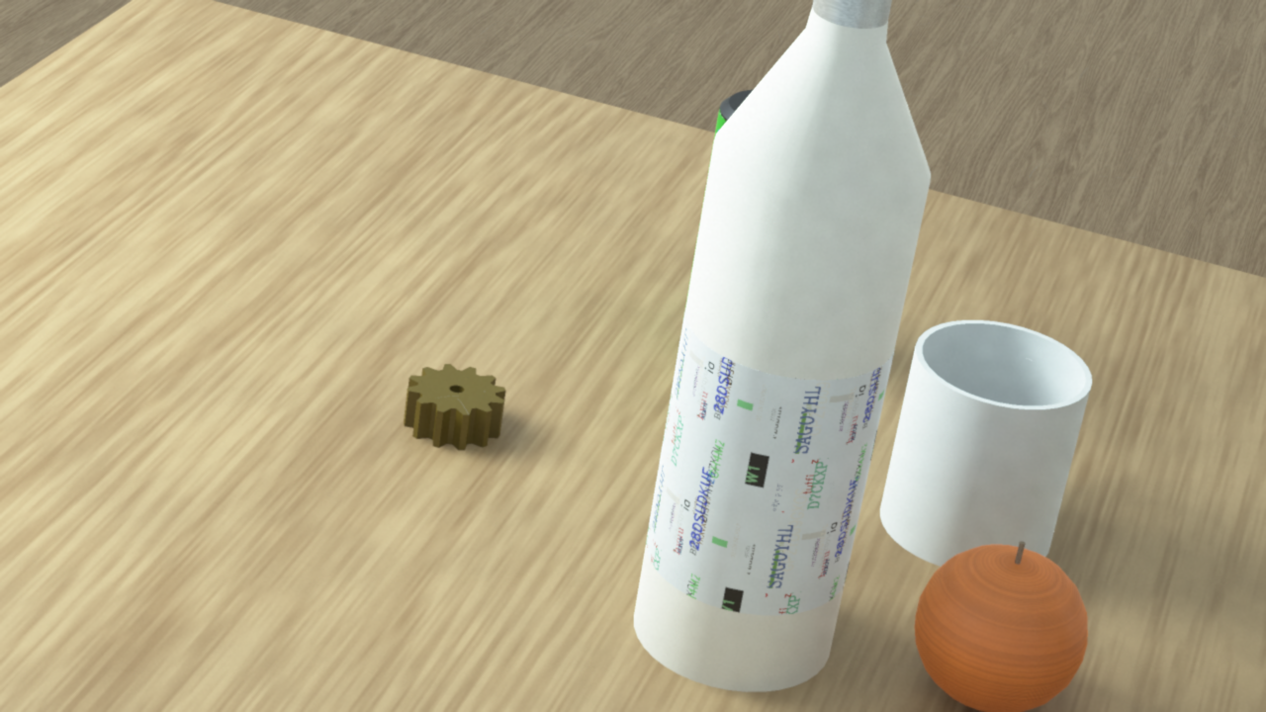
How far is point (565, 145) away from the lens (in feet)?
5.327

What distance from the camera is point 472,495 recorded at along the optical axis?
1.268 meters

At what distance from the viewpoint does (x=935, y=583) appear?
116.0 cm

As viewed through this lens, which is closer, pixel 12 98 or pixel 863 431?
pixel 863 431

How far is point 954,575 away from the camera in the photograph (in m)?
1.154

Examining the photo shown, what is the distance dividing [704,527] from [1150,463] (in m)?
0.347

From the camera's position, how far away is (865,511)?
4.280 ft

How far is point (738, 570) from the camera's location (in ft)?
3.713

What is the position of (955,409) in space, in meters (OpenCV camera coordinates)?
(0.147, 0.025, 1.235)

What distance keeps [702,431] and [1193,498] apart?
0.354 meters

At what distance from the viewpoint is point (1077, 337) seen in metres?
1.497

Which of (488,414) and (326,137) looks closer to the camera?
(488,414)

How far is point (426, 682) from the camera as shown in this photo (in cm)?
113.5

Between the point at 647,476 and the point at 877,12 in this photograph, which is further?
the point at 647,476

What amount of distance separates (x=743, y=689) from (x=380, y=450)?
234 millimetres

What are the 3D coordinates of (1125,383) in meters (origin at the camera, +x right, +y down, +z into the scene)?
(0.264, 0.015, 1.458)

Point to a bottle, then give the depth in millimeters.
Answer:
(783, 360), 1083 millimeters

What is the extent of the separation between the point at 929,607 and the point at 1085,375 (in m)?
0.169
